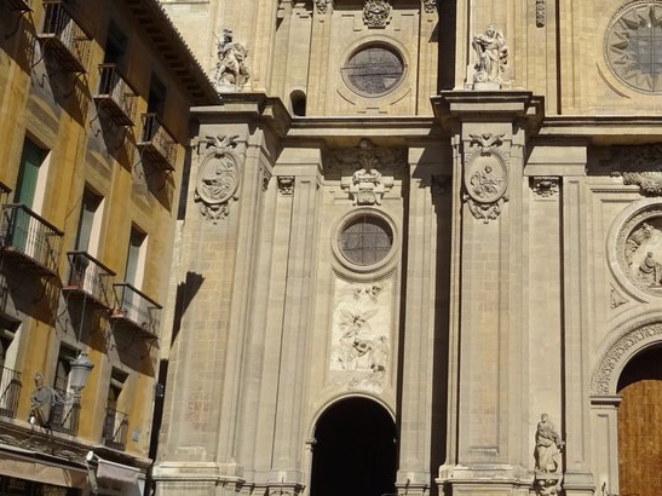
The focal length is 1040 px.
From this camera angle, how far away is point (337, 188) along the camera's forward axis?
28240mm

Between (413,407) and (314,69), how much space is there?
10.00 metres

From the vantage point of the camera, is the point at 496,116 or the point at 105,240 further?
the point at 496,116

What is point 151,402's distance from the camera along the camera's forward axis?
23117mm

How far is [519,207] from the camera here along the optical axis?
2493 cm

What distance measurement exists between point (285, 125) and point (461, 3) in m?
5.66

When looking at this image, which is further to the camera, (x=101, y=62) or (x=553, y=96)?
(x=553, y=96)

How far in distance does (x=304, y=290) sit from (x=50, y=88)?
33.9 ft

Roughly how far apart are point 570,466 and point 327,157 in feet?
33.9

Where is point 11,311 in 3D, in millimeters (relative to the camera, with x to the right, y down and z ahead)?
(-4906, 960, 17178)

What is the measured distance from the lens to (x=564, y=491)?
23931 millimetres

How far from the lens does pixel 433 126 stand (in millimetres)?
27036

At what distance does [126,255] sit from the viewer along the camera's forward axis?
21.4 m

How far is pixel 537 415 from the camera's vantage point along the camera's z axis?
80.5 ft

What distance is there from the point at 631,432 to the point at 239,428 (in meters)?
9.52

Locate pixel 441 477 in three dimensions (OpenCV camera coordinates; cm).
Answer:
(244, 502, 2304)

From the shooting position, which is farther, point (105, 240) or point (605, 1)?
point (605, 1)

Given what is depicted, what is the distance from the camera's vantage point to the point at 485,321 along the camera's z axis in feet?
78.0

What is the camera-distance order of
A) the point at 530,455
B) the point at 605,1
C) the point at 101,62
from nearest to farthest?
1. the point at 101,62
2. the point at 530,455
3. the point at 605,1

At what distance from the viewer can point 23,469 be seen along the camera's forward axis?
54.2 feet

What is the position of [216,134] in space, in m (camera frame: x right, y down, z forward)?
(-2.81, -2.83, 26.43)

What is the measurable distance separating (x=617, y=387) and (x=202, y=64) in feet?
44.6

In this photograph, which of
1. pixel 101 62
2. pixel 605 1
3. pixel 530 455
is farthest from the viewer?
pixel 605 1
